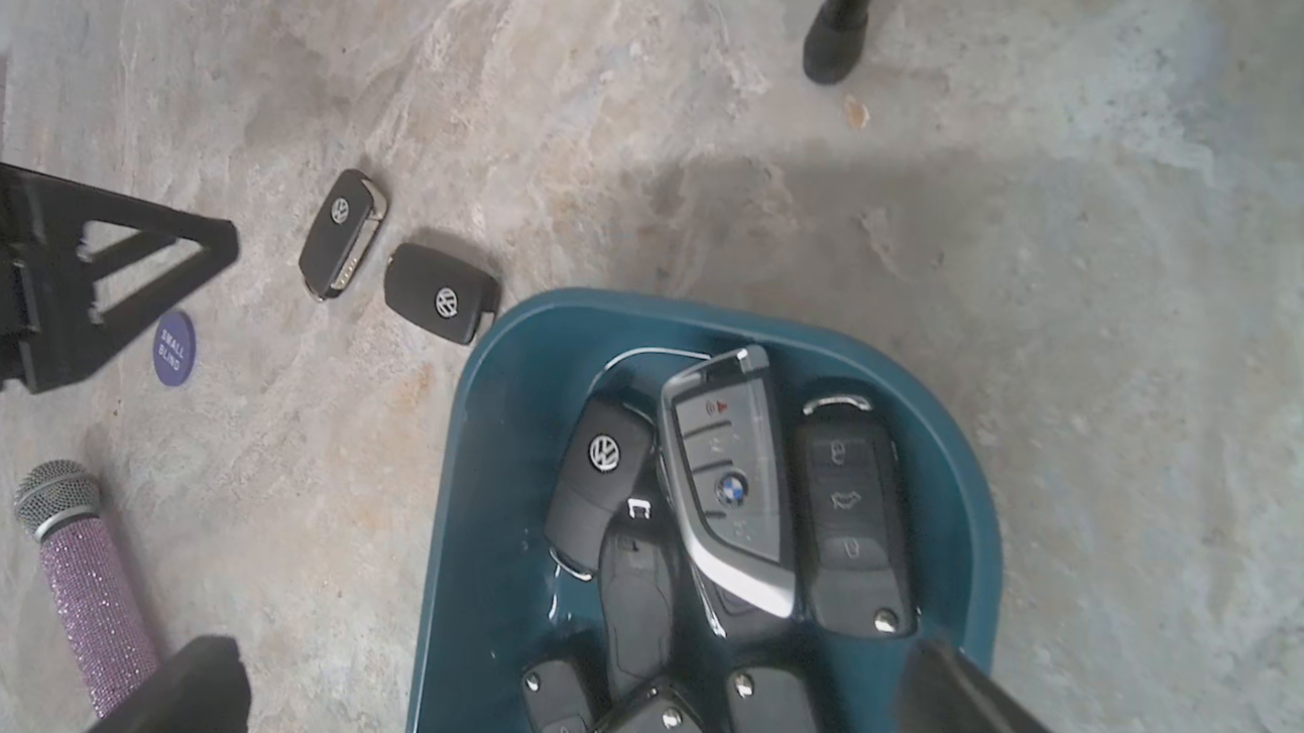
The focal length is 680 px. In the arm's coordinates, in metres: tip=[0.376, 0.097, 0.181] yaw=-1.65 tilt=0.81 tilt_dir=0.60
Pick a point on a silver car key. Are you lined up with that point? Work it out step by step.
Silver car key: at (723, 476)
Where the gripper would land if lowered straight down: (820, 504)
Offset right in the image ≈ -0.028 m
Offset up in the image ≈ 0.007 m
Image right, in the arm's axes = (cos(yaw), sin(yaw)) = (cos(-1.65), sin(-1.65)) = (-0.079, -0.997)
Image up, in the arm's axes = (-sin(yaw), cos(yaw)) = (0.997, -0.079)
Move = offset right × image right + offset up × image up = -0.028 × (-0.079, -0.997) + 0.007 × (0.997, -0.079) = (0.009, 0.027) m
Target = tip + move = (0.376, 0.097) + (0.009, 0.027) = (0.385, 0.124) m
Length of the move = √(0.009² + 0.027²) = 0.028 m
Lined up (within 0.02 m)? 0.028 ≥ 0.02, so no
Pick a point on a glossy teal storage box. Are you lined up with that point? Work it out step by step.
Glossy teal storage box: at (507, 610)
Where the gripper would land if lowered straight down: (820, 504)
Offset right in the image ≈ -0.123 m
Offset up in the image ≈ -0.050 m
Image right, in the arm's axes = (cos(yaw), sin(yaw)) = (cos(-1.65), sin(-1.65)) = (-0.079, -0.997)
Image up, in the arm's axes = (-sin(yaw), cos(yaw)) = (0.997, -0.079)
Move = offset right × image right + offset up × image up = -0.123 × (-0.079, -0.997) + (-0.050) × (0.997, -0.079) = (-0.040, 0.127) m
Target = tip + move = (0.376, 0.097) + (-0.040, 0.127) = (0.336, 0.224) m
Length of the move = √((-0.040)² + 0.127²) = 0.133 m
Lined up (within 0.02 m)? 0.133 ≥ 0.02, so no
